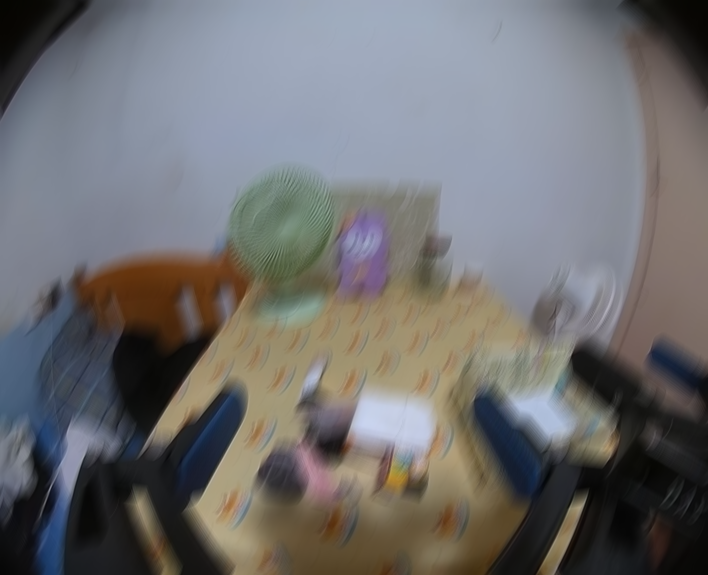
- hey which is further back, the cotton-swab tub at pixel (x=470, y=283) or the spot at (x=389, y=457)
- The cotton-swab tub at pixel (x=470, y=283)
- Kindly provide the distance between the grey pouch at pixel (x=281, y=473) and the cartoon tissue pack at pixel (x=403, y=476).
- ~4.9 inches
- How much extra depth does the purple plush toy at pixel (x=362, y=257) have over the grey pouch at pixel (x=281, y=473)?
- ~17.4 inches
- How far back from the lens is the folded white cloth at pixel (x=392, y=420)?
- ~10.8 inches
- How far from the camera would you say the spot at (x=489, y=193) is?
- ~27.7 inches
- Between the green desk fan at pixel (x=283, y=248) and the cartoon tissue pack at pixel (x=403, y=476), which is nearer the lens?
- The cartoon tissue pack
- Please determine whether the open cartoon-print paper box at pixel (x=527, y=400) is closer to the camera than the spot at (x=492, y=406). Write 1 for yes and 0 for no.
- 0
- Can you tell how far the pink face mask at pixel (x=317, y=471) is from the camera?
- ~10.0 inches
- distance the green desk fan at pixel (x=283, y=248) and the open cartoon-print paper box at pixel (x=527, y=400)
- ~19.3 inches
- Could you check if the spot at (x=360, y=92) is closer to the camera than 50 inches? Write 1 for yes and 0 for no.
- 1
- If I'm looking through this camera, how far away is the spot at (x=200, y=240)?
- ~29.0 inches
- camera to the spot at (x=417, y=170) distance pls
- ~26.8 inches
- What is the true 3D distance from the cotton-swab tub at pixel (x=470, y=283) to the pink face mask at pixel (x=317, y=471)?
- ~24.4 inches
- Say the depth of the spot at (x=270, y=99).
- ~22.2 inches
